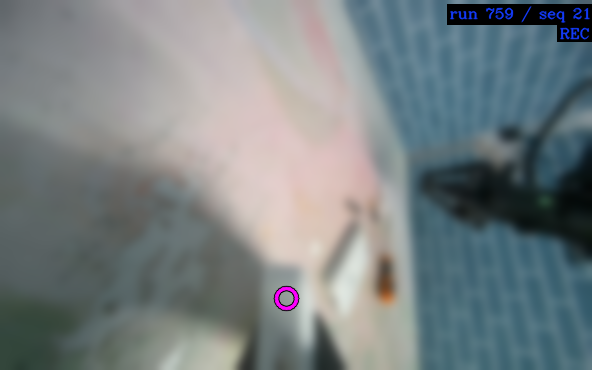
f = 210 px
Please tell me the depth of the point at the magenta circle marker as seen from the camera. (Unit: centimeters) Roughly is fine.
7
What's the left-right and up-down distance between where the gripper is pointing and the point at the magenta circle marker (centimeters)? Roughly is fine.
right: 0 and up: 3
